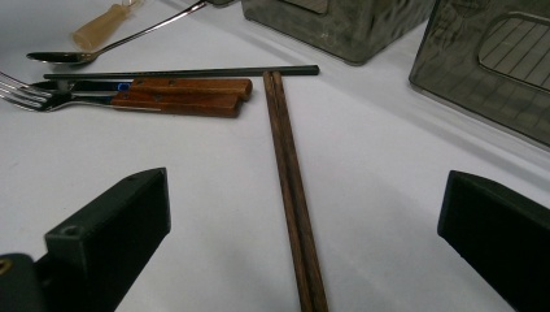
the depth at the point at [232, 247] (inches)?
From the viewpoint of this photo, the point at [232, 247] is 5.5 in away.
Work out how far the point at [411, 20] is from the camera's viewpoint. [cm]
The distance from the camera to the point at [411, 20] is 24.3 cm.
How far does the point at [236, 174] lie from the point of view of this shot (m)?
Relative to the camera, the point at [236, 174] sits at a depth of 0.168 m.
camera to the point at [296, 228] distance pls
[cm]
In this image, the depth of the point at [296, 228] is roughly 14.2 cm.
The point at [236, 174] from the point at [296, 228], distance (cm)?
distance from the point at [236, 174] to the point at [296, 228] is roughly 4.9 cm
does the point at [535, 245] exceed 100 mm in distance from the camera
No
